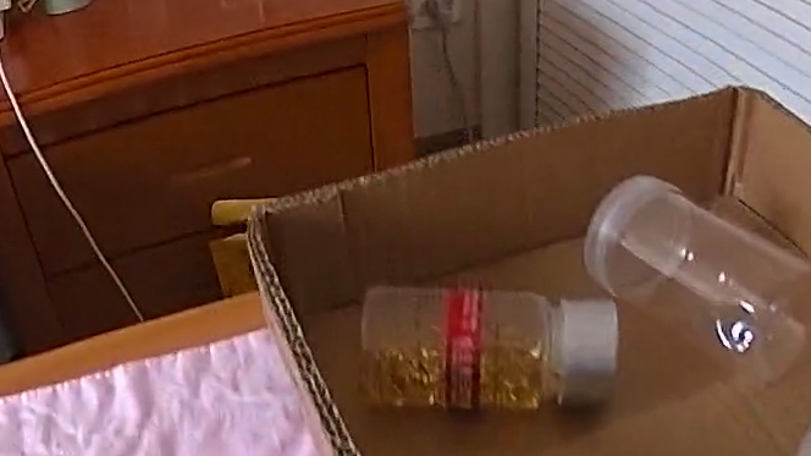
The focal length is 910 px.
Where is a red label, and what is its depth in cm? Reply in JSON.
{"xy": [465, 305], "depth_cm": 31.5}
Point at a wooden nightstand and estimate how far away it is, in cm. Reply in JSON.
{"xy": [200, 89], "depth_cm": 82.6}
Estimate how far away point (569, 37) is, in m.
1.211
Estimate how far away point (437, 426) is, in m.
0.334
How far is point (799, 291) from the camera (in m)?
0.309
